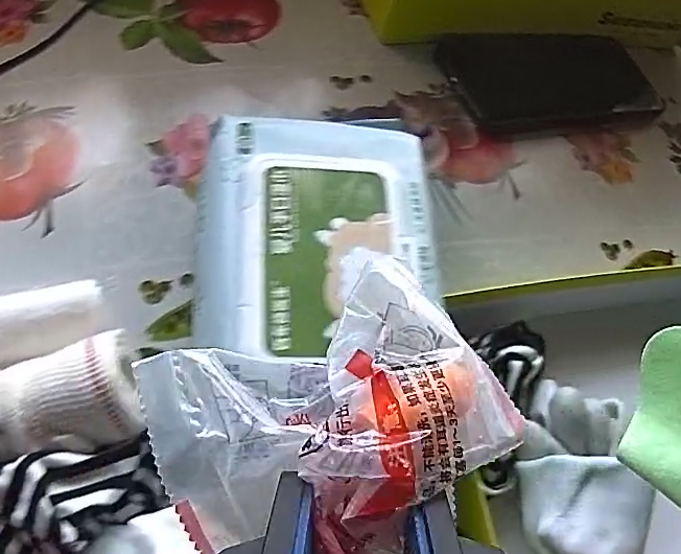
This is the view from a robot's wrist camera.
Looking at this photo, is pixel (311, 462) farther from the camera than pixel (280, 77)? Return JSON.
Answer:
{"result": false}
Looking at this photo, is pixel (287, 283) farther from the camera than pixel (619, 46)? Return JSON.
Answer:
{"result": false}
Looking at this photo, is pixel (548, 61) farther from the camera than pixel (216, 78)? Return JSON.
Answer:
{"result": true}
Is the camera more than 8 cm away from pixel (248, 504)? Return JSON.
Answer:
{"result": true}
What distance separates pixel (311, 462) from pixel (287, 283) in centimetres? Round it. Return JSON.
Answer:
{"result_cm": 12}
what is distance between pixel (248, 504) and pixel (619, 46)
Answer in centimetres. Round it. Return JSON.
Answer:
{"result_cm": 45}
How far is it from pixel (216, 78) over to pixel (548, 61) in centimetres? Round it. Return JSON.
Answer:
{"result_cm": 22}
